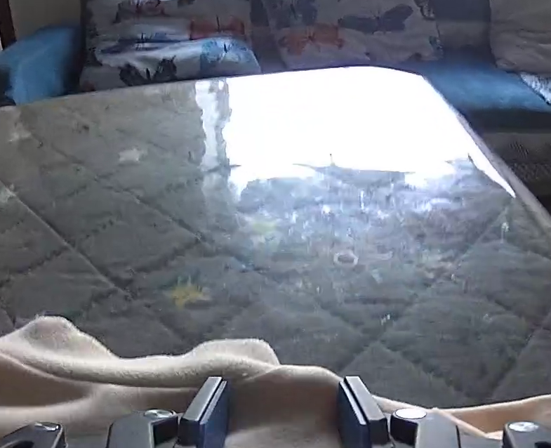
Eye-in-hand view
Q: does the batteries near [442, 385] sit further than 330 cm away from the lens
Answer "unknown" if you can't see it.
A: unknown
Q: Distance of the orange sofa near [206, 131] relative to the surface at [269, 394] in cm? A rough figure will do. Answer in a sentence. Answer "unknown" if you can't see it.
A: unknown
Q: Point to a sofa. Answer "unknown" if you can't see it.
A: [506, 82]
